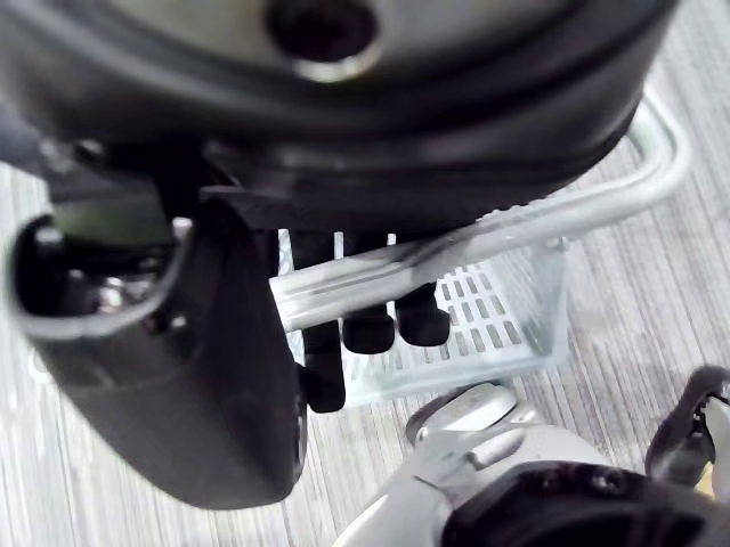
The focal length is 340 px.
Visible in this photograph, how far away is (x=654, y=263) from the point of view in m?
0.547

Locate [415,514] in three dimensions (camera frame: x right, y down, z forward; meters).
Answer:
(0.013, 0.067, 0.097)

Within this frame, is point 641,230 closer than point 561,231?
No

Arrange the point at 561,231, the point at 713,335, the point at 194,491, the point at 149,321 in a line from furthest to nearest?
the point at 713,335
the point at 561,231
the point at 194,491
the point at 149,321

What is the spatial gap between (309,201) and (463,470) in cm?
9.7

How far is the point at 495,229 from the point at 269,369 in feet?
0.235

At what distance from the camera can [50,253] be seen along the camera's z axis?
4.8cm

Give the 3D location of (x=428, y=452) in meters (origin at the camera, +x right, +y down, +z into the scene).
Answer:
(0.023, 0.070, 0.136)

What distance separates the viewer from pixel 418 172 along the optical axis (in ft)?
0.189

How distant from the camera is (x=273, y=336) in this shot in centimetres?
6.7

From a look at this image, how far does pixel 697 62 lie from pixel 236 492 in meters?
0.867

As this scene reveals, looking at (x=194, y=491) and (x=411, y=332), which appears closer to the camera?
(x=194, y=491)

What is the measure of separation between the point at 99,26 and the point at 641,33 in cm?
6.9

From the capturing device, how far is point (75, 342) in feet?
0.142

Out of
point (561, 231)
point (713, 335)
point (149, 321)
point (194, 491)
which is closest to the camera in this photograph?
point (149, 321)

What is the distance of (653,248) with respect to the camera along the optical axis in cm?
55.0

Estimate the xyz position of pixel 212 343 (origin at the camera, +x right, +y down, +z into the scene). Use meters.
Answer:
(-0.023, 0.010, 0.051)

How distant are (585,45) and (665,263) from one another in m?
0.666

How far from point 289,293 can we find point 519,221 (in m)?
0.071

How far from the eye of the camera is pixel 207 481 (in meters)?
0.065

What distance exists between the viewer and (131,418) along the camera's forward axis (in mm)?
52

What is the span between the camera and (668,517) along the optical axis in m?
0.063
